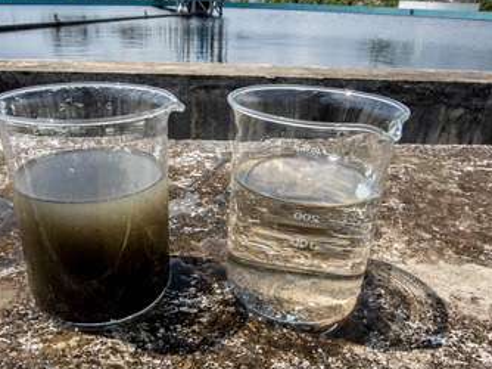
**Question:** Give me the depth of the beaker with clear water at (307, 198). Use cm. Use a full sentence.
**Answer:** The distance from the camera to the beaker with clear water at (307, 198) is 25.7 cm.

**Question:** Can you see whether point (112, 298) or point (429, 279) is farther from the camera? Use a full sentence.
**Answer:** In terms of distance to the camera, between point (112, 298) and point (429, 279) the larger belongs to point (429, 279).

**Question:** Any idea how far the glass beaker at (89, 195) is from the beaker with clear water at (307, 198) (cm)? Use a full sentence.
**Answer:** A string stretched from the glass beaker at (89, 195) to the beaker with clear water at (307, 198) would measure 11.1 cm.

**Question:** What's the camera depth reading for the glass beaker at (89, 195) (cm)? Use a full sentence.
**Answer:** The glass beaker at (89, 195) lies at roughly 23.6 cm from the camera.

**Question:** distance from camera to point (361, 210) (cm)? Use a full sentence.
**Answer:** The z-distance from the camera to point (361, 210) is 24.9 cm.

**Question:** Along the viewing direction, how far away is point (392, 301) (cm)? Use a full sentence.
**Answer:** In camera coordinates, point (392, 301) has a depth of 28.3 cm.

